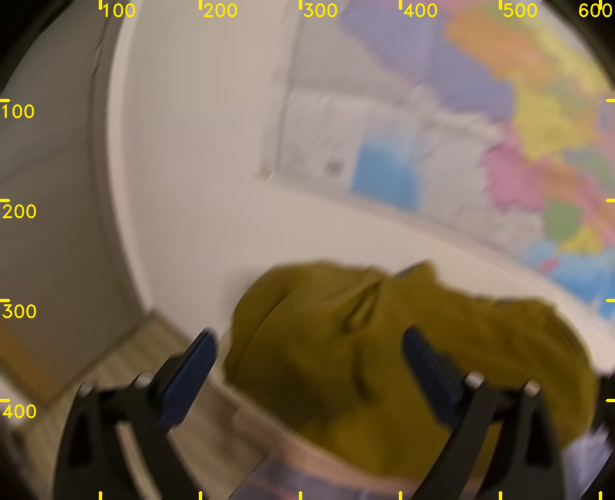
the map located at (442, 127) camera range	247 mm
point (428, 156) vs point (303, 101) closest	Point (428, 156)
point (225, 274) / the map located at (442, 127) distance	595 mm
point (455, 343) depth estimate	221 mm
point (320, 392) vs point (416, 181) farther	Point (416, 181)
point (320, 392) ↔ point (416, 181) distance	302 mm
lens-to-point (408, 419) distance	143 mm
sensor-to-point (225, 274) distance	619 mm
